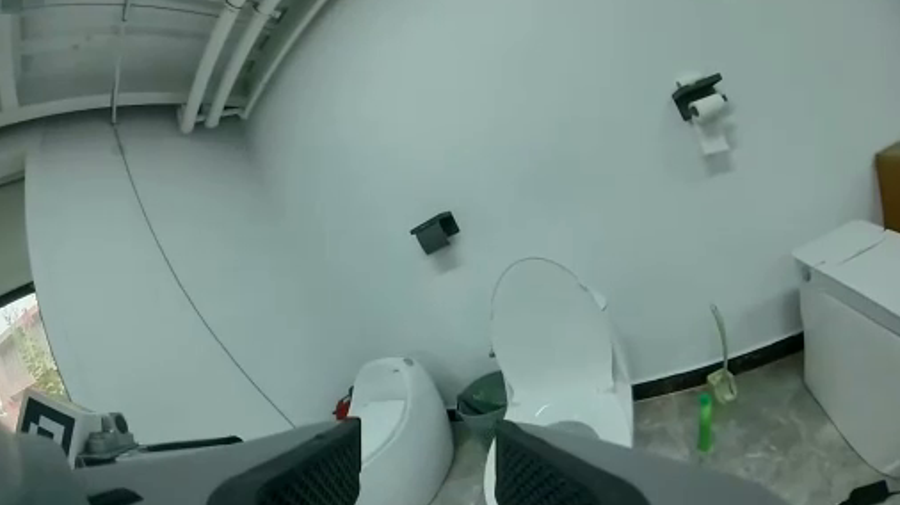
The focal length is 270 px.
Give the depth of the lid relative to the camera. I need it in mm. approx. 747 millimetres
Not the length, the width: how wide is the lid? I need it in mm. approx. 340 millimetres
